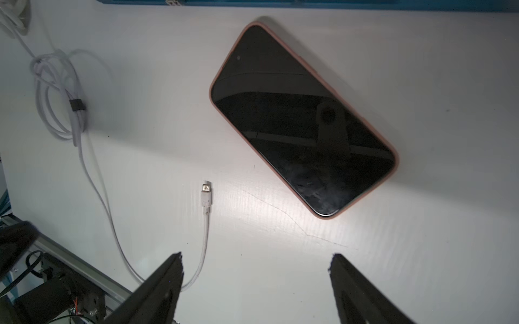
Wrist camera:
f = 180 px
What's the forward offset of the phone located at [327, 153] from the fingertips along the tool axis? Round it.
~7 cm

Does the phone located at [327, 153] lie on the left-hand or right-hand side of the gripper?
right

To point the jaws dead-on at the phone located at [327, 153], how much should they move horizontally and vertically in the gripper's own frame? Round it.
5 cm right / 3 cm up

